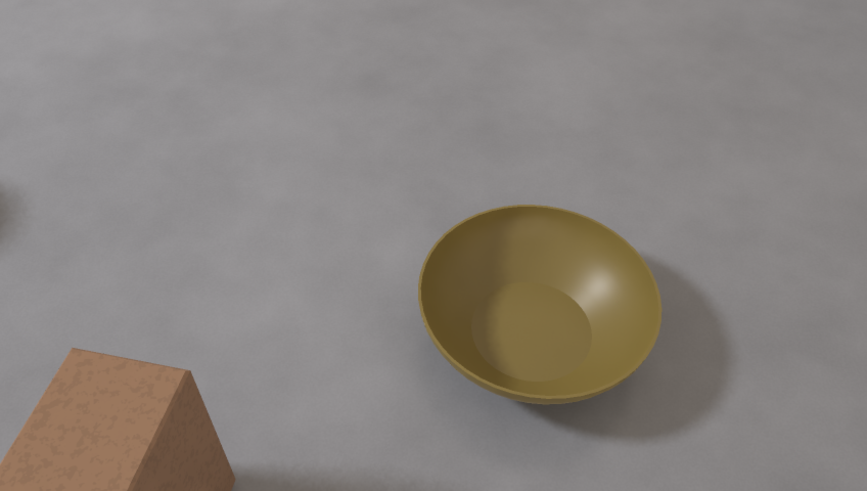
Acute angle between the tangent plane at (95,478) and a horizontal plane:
0°
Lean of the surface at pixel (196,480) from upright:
0°
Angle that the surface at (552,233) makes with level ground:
54°
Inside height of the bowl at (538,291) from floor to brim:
1 inch
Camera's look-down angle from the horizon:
49°
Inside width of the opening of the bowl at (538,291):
3 inches
